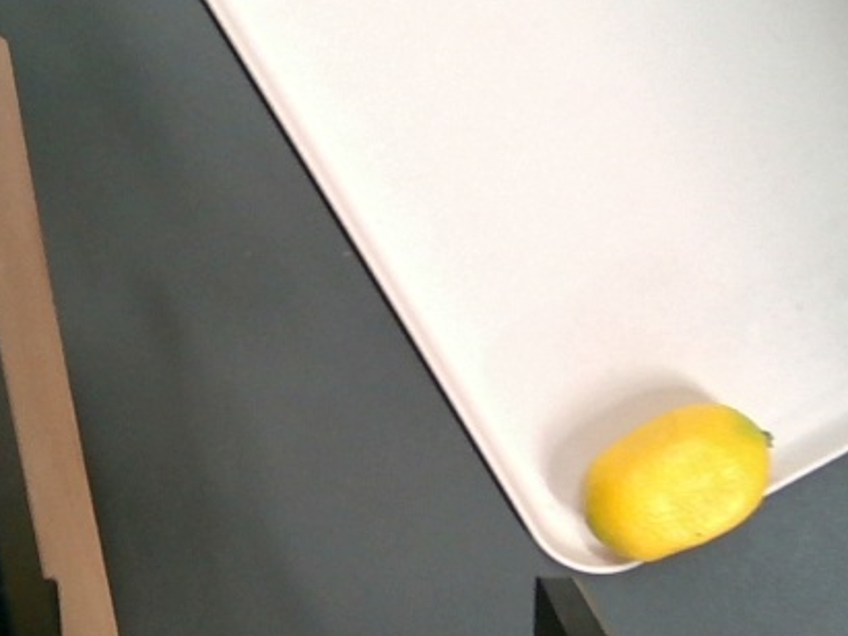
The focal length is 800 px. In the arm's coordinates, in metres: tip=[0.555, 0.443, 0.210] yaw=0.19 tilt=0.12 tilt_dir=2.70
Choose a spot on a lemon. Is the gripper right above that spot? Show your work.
Lemon: pixel (673, 484)
Spot straight below the gripper: (371, 401)
Gap right in the image ≈ 0.127 m
Gap up in the image ≈ -0.027 m
Image right, in the arm's axes = (cos(yaw), sin(yaw)) = (cos(0.19), sin(0.19)) = (0.982, 0.189)
Image up, in the arm's axes = (-sin(yaw), cos(yaw)) = (-0.189, 0.982)
Move = gap right * image right + gap up * image up = 0.127 * (0.982, 0.189) + (-0.027) * (-0.189, 0.982) = (0.130, -0.003) m
New position = tip + move = (0.555, 0.443) + (0.130, -0.003) = (0.685, 0.440) m
Distance to move = sqrt(0.130^2 + (-0.003)^2) = 0.130 m
Lined up (within 0.02 m)? 0.130 >= 0.02, so no
